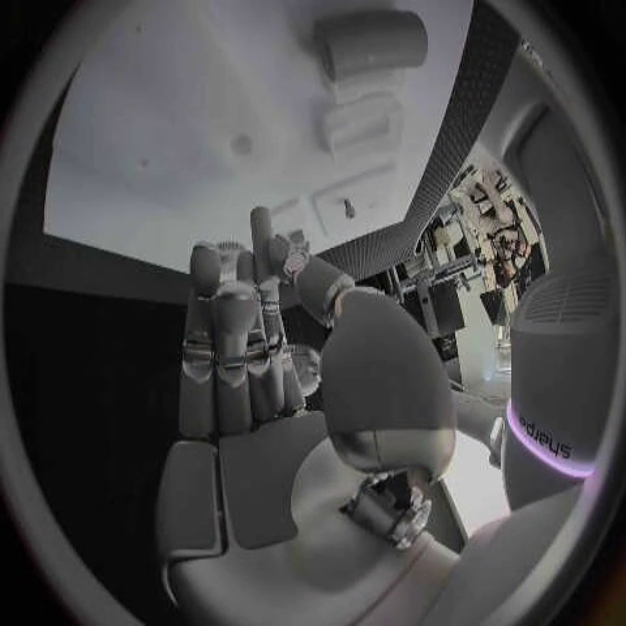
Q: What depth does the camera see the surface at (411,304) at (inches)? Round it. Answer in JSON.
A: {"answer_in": 47}
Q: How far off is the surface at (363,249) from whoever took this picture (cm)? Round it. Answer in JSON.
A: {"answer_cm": 42}
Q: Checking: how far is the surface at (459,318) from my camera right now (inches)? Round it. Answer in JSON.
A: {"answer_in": 39}
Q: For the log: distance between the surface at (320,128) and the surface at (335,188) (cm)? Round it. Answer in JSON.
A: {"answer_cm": 8}
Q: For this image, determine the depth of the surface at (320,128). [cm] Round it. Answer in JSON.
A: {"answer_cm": 12}
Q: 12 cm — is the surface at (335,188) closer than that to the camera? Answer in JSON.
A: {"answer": false}
